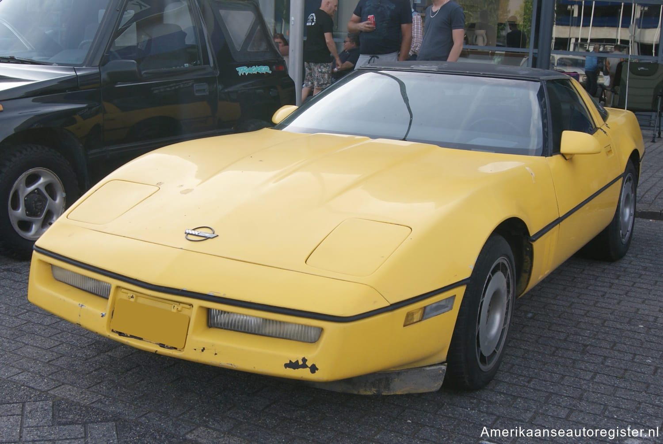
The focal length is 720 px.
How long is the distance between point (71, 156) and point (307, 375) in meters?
3.26

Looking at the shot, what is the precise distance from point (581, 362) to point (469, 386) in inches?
30.3

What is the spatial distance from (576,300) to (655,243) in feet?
5.93

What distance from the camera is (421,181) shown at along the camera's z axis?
3.12 meters

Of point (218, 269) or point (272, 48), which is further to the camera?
point (272, 48)

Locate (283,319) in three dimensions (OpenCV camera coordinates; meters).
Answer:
(-0.16, 0.33, 2.44)

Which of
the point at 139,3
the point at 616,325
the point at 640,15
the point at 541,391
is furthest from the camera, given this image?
the point at 640,15

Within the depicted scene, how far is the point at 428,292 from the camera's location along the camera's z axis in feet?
8.54

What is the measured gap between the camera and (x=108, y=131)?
5156 mm

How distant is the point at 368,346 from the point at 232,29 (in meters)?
4.39

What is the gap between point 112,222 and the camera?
2955 mm

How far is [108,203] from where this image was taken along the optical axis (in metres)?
3.13

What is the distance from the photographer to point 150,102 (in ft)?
17.7

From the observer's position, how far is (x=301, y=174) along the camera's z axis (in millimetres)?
3197

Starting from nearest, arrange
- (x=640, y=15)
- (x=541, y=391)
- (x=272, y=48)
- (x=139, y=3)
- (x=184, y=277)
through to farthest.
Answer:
(x=184, y=277), (x=541, y=391), (x=139, y=3), (x=272, y=48), (x=640, y=15)

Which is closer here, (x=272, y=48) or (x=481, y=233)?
(x=481, y=233)

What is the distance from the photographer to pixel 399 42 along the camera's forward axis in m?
8.24

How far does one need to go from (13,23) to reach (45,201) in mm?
1547

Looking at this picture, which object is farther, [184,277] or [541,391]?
[541,391]

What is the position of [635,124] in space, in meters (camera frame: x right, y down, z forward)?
(2.33, -0.75, 5.54)

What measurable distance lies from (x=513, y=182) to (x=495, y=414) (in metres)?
1.04

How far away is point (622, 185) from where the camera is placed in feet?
16.2

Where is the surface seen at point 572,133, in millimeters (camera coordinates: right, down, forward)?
(1253, -459, 3758)
